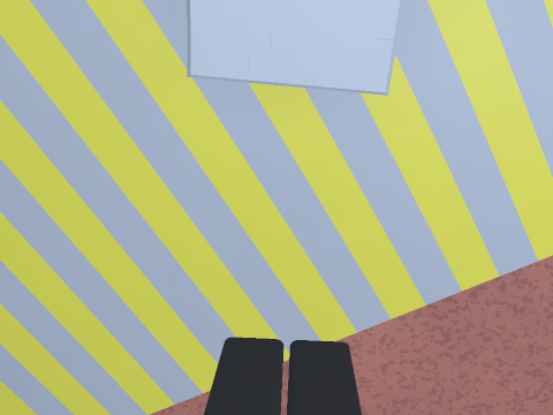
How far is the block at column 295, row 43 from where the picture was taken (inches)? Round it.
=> Maybe 6in.
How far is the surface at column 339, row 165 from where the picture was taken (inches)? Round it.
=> Maybe 9in.
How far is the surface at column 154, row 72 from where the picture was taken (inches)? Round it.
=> Maybe 8in.
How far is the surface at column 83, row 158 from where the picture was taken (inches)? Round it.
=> Maybe 9in.
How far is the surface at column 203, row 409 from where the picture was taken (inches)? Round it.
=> Maybe 11in.
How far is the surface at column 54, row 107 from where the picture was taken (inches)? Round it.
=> Maybe 8in.
